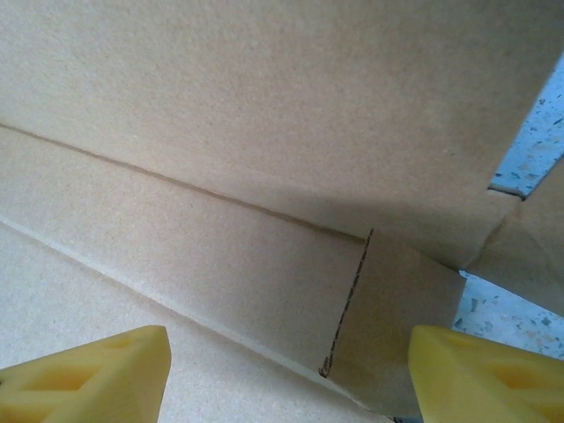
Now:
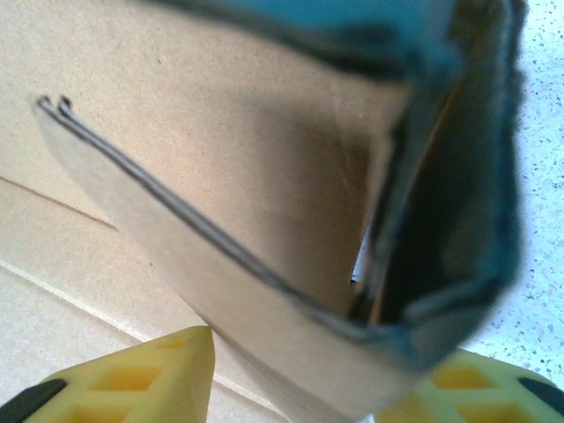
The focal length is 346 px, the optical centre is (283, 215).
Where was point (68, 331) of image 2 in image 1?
[81, 292]
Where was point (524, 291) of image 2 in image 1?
out of view
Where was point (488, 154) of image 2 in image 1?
out of view
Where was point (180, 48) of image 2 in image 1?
out of view
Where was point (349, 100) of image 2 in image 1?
out of view
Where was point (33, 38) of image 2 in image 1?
out of view
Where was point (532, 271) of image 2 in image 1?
out of view
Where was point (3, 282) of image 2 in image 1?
[8, 245]
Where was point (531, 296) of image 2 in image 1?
out of view
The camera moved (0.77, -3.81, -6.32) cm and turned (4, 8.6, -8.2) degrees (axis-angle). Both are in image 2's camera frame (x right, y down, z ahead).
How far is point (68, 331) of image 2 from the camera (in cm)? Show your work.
In image 1: (81, 292)
Lens distortion: small
With the camera's turn undone = (81, 292) rotated by (-4, -8.6, 8.2) degrees = (-13, 290)
Disparity in x = -13 − 68 = -81 px
Pixels from centre = -13 − 283 = -296 px
Depth = (focal length × move right − pixels from centre × move ahead) ÷ disparity = (346 × 0.77 − (-296) × (-6.32)) ÷ (-81) = (266.42 − 1870.72) ÷ (-81) = -1604.3 ÷ (-81) = 19.8 cm
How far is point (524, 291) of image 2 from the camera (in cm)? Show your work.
In image 1: out of view, so can't triangulate
Estimated depth ≈ 19.2 cm
